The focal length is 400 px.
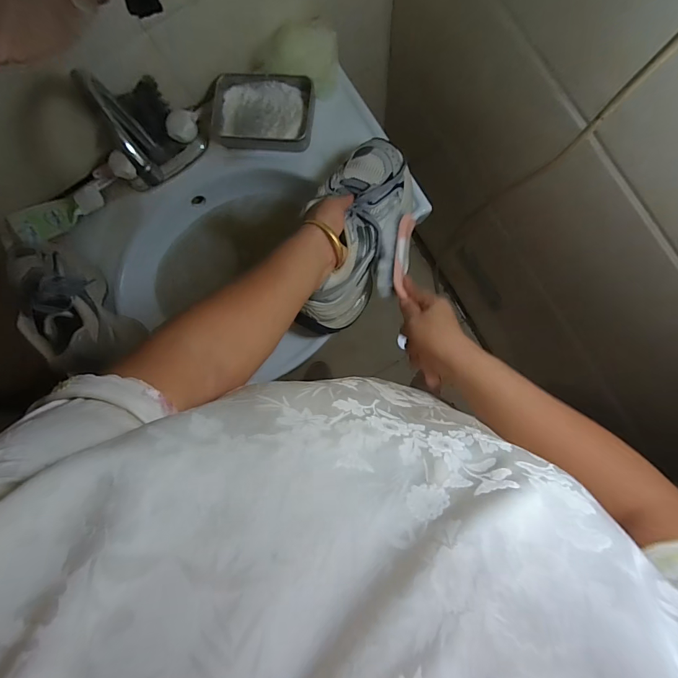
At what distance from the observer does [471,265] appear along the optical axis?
963 mm

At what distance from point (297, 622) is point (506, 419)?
268 millimetres

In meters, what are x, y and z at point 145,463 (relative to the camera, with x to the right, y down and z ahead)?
(-0.078, 0.051, 0.161)

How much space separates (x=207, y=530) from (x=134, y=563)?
26 millimetres

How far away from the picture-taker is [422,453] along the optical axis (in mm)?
220

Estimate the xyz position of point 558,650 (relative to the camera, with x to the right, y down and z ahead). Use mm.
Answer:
(76, 109, 139)

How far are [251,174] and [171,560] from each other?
0.591 m

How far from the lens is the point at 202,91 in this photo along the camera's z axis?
0.583 metres

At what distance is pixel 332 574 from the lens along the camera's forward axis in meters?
0.152

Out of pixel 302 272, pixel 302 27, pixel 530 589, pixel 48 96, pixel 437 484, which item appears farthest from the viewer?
pixel 302 27

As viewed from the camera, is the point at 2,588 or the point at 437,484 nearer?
the point at 2,588

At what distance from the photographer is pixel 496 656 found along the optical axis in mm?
136

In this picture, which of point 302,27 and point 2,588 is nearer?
point 2,588

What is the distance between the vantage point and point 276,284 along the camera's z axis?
366mm

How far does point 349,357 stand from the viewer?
1.302 metres

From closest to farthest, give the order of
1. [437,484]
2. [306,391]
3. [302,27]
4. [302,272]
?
[437,484]
[306,391]
[302,272]
[302,27]

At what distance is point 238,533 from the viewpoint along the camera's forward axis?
0.156 m

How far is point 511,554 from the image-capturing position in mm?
167

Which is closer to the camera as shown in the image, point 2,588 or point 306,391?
point 2,588

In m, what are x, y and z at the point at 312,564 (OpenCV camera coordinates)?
(-0.010, 0.087, 0.153)

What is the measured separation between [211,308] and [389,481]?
0.205m

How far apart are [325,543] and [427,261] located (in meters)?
1.173
